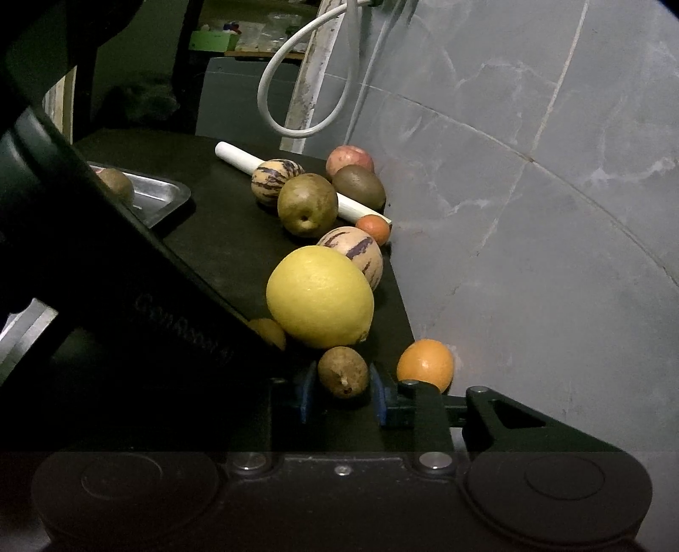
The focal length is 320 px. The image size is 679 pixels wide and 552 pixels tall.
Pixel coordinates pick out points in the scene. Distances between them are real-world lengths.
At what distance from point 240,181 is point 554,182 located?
315 millimetres

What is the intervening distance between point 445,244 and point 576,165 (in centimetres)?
11.3

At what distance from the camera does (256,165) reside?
1.105 ft

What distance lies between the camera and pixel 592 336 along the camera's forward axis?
91 mm

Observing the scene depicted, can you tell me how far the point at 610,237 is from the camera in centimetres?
8.8

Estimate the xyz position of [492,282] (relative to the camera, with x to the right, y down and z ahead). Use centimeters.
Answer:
(7.9, -0.5, 15.7)

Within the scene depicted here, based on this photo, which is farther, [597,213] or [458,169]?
[458,169]

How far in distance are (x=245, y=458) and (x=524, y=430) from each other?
0.214 ft

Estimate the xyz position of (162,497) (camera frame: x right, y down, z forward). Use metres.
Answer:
(-0.031, 0.035, 0.039)

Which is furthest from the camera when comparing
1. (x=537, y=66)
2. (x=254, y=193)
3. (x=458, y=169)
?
(x=254, y=193)

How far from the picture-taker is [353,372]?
0.146m

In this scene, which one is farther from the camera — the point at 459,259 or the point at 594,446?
the point at 459,259

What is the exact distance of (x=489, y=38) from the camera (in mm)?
165

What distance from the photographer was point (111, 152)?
31.8 centimetres

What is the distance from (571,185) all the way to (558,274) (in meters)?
0.041

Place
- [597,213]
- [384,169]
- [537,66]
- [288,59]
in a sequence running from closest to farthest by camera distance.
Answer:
[597,213] → [537,66] → [384,169] → [288,59]

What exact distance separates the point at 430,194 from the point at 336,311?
14.3cm

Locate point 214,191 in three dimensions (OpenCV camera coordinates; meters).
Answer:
(-0.137, -0.106, 0.303)

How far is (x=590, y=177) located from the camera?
0.319ft

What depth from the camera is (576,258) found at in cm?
10.4

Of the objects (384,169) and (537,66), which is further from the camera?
(384,169)

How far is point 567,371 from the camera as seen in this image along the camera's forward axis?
0.100 meters

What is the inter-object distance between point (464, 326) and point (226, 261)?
0.563 ft
